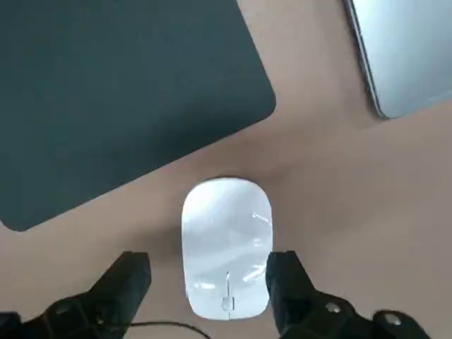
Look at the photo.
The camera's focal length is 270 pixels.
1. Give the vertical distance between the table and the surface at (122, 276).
7.7 cm.
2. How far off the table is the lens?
17.3 cm.
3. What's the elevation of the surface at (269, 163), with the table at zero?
0.0 cm.
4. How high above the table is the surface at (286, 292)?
8.8 cm.
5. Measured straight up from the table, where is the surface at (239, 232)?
1.5 cm.
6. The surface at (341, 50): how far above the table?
0.0 cm.
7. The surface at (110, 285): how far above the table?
8.4 cm.
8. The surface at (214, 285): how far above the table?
1.7 cm.
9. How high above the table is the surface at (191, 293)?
1.6 cm.
